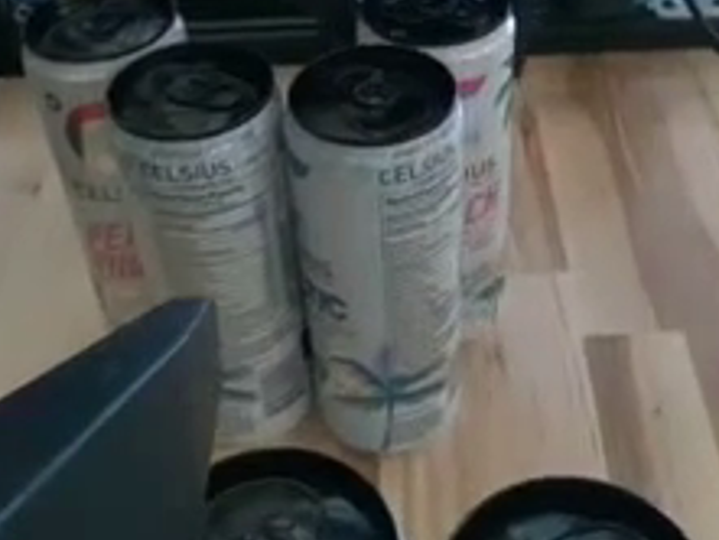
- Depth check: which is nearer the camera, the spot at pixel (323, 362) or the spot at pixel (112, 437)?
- the spot at pixel (112, 437)
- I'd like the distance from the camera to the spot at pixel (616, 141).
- 55.5 centimeters
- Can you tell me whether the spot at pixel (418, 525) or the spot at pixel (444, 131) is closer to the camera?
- the spot at pixel (444, 131)
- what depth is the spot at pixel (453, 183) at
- 33.6 centimeters
